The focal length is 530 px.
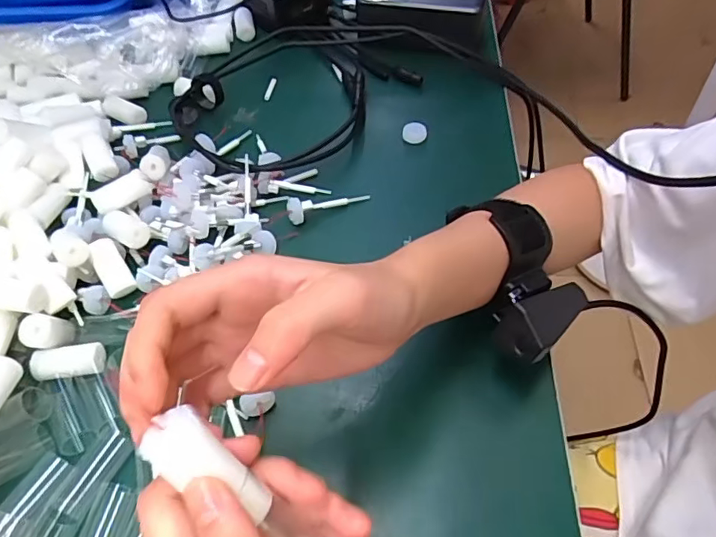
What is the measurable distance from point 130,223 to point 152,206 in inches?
1.42

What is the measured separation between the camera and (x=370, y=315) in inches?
8.36

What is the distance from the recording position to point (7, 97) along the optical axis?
526 mm

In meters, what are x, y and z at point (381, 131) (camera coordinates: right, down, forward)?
(0.021, -0.125, 0.486)

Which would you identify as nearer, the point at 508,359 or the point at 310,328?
the point at 310,328

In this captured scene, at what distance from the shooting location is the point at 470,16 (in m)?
0.53

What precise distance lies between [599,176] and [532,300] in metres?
0.12

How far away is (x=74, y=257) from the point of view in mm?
364

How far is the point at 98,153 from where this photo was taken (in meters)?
0.44

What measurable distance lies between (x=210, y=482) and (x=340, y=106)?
446mm

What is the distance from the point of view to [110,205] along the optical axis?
0.41 meters

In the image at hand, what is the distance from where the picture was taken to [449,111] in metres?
0.50

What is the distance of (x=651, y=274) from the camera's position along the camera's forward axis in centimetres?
35.0

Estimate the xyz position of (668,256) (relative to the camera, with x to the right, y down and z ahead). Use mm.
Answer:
(197, -8, 338)

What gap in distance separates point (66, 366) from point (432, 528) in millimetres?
247

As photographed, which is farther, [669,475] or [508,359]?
[669,475]

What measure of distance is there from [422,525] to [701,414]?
1.048 feet

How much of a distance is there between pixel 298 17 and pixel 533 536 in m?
0.53

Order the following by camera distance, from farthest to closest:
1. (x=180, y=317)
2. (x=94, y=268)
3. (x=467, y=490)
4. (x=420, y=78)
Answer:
1. (x=420, y=78)
2. (x=94, y=268)
3. (x=467, y=490)
4. (x=180, y=317)

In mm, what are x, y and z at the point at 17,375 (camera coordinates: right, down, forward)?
(-205, 64, 320)

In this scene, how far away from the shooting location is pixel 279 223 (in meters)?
0.42

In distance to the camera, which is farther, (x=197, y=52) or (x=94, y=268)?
(x=197, y=52)

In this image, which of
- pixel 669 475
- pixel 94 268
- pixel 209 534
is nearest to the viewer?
pixel 209 534
